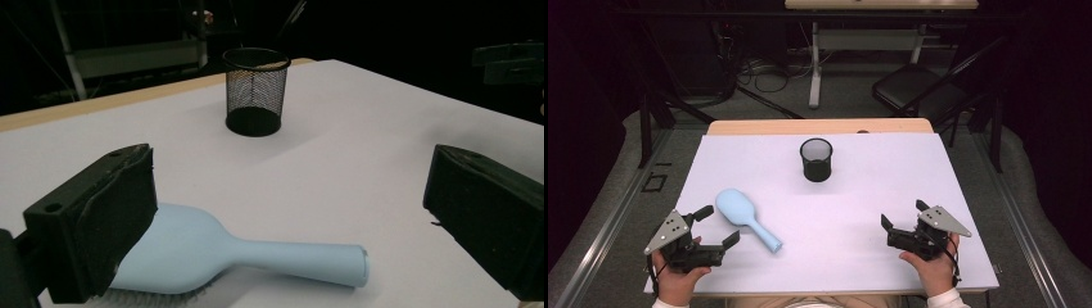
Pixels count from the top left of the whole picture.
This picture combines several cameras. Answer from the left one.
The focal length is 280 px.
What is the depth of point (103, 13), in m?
1.56
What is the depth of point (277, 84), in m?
0.36
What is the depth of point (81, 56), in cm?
144.6
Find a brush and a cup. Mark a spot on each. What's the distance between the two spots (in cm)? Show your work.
Brush: pixel (212, 251), depth ≈ 19.4 cm
Cup: pixel (255, 90), depth ≈ 34.9 cm
Gap across the image ≈ 15.0 cm
Depth gap = 34.9 − 19.4 = 15.5 cm
Straight-line distance = √(gap across the image² + depth gap²) = √(15.0² + 15.5²) = 21.6 cm
